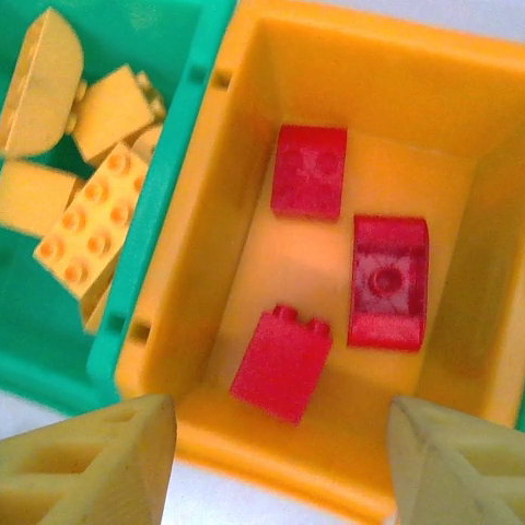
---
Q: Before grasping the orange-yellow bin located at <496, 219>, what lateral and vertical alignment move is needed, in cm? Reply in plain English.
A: About 7.9 centimetres right and 1.6 centimetres up.
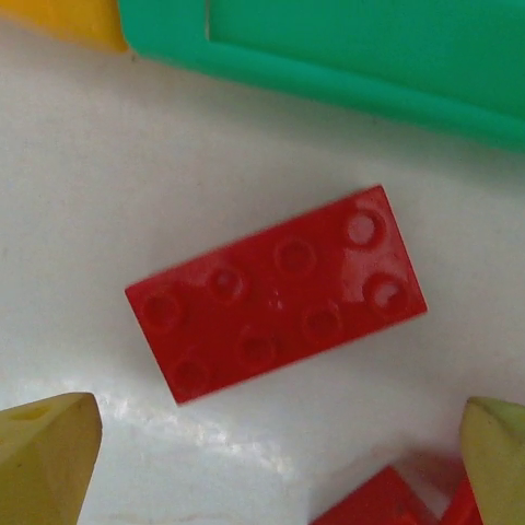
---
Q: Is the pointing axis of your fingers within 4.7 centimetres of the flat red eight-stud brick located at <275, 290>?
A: Yep.
